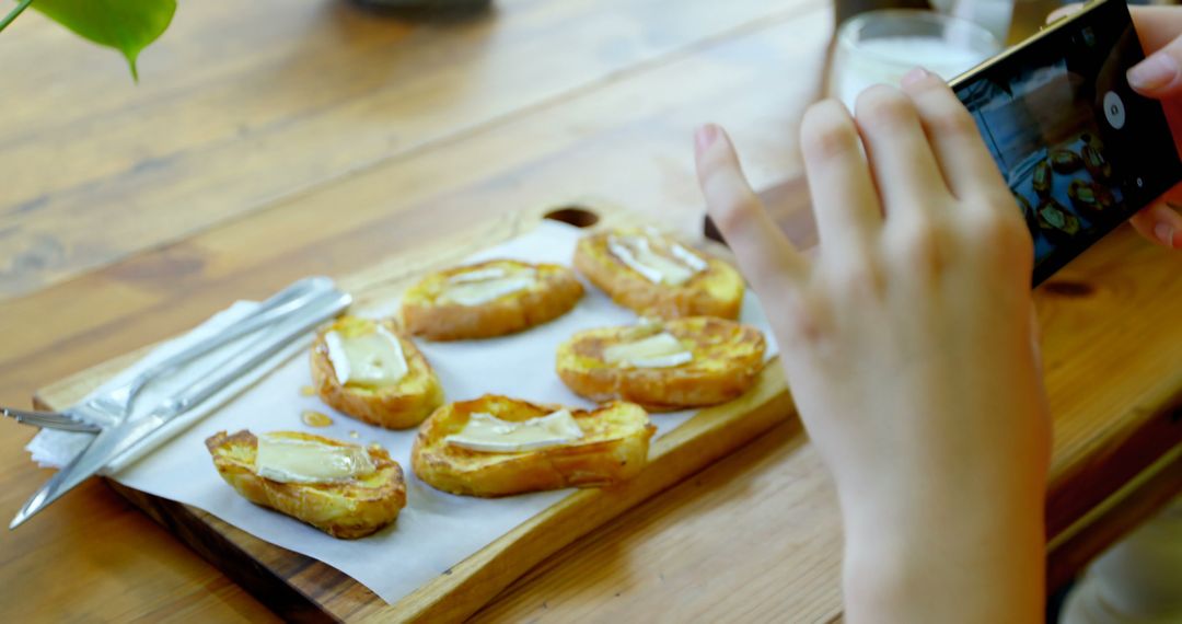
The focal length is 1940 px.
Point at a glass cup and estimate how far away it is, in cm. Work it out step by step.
Pixel: (904, 48)
Edges: (833, 60), (995, 37)
Apparent size = √((995 − 833)² + (60 − 37)²) = 164 px
True size ≈ 9.3 cm
Depth = focal length × true size ÷ apparent size = 1940 × 9.3 ÷ 164 = 110.0 cm
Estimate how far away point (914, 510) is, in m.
0.636
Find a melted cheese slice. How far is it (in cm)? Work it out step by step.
Pixel: (517, 432)
Edges: (443, 439), (581, 429)
Apparent size = √((581 − 443)² + (439 − 429)²) = 138 px
True size ≈ 5.8 cm
Depth = focal length × true size ÷ apparent size = 1940 × 5.8 ÷ 138 = 81.5 cm
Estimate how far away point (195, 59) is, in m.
1.216
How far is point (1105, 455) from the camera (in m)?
0.859
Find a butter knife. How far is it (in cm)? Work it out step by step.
Pixel: (178, 404)
Edges: (9, 524), (344, 293)
Apparent size = √((344 − 9)² + (524 − 293)²) = 407 px
True size ≈ 17.5 cm
Depth = focal length × true size ÷ apparent size = 1940 × 17.5 ÷ 407 = 83.4 cm
